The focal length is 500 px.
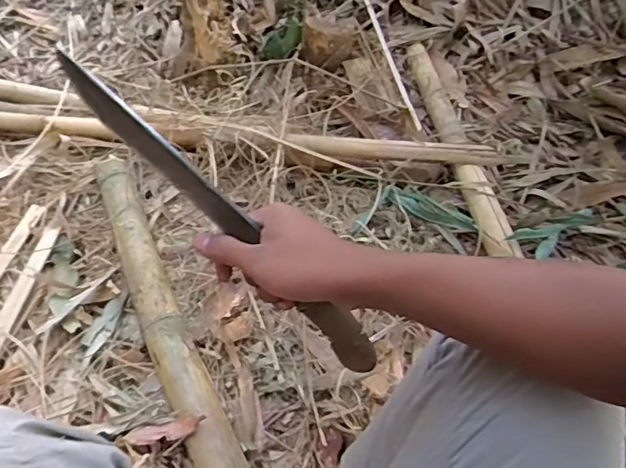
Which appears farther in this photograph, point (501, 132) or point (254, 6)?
point (254, 6)

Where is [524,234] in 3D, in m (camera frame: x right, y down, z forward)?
(0.325, -0.002, 0.792)

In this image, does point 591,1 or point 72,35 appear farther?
point 72,35

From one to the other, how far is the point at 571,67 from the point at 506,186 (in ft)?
0.985

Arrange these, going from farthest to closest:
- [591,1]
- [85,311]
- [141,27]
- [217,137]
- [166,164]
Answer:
[141,27] → [591,1] → [217,137] → [85,311] → [166,164]

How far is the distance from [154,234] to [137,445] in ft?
1.237

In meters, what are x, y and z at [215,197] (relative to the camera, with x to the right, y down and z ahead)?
(-0.075, -0.029, 0.376)

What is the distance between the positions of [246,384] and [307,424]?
0.103 metres

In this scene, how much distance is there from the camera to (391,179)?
0.925 meters

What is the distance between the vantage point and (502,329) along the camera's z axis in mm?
351

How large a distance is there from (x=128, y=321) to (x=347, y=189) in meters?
0.474

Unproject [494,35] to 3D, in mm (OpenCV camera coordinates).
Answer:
(388, -428, 1060)

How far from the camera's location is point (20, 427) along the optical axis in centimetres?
29.5

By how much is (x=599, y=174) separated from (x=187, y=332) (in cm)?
78.4

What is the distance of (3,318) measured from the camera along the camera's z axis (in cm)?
77.0

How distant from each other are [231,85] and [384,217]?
46.7 centimetres

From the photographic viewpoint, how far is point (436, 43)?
1.163 metres

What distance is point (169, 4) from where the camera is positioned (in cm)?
141.1

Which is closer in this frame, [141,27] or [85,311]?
[85,311]

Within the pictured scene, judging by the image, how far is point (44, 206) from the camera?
3.070 ft

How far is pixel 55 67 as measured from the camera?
1.257 meters

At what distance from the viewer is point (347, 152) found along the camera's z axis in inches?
37.73

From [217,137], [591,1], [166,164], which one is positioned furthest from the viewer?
[591,1]
